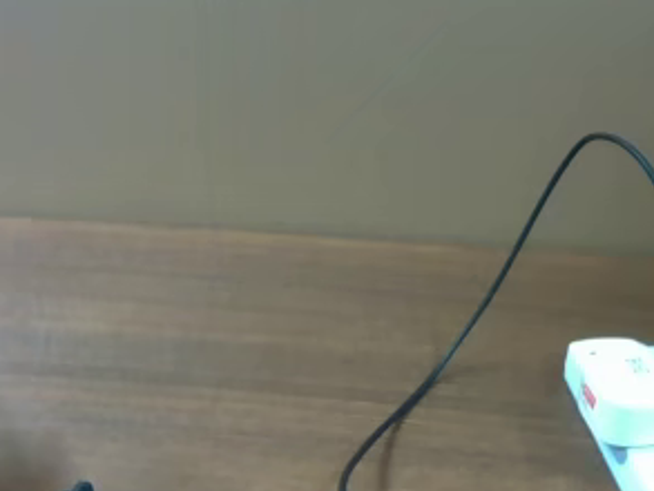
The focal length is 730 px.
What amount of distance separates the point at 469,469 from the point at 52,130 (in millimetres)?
476

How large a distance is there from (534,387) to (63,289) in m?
0.346

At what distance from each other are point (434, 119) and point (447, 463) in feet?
1.025

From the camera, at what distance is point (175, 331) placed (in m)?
0.503

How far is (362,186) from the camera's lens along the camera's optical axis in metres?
0.629

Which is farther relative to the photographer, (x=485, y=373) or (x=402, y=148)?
(x=402, y=148)

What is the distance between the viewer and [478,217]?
0.619 metres

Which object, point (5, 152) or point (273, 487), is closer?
point (273, 487)

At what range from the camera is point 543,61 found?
1.821 ft

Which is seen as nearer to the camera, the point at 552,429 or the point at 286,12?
the point at 552,429

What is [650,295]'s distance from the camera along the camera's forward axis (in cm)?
52.9

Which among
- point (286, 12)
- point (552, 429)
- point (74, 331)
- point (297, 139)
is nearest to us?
point (552, 429)

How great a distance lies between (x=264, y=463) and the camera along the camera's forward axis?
1.238 ft

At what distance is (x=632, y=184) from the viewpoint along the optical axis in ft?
1.900

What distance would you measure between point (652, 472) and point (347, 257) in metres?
0.332

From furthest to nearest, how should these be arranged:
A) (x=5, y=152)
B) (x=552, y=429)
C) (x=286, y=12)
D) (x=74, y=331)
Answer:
(x=5, y=152) → (x=286, y=12) → (x=74, y=331) → (x=552, y=429)

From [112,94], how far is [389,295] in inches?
11.44

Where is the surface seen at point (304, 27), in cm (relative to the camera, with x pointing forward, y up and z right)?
(58.4, 17.1, -1.5)

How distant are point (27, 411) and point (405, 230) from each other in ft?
1.079

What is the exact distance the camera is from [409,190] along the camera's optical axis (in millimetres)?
622

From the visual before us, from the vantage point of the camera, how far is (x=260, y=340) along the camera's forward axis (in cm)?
49.0

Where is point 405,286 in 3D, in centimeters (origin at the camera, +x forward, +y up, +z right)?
(55.2, -3.2, 6.1)

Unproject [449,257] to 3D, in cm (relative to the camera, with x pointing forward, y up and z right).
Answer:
(60.2, -1.0, 10.5)
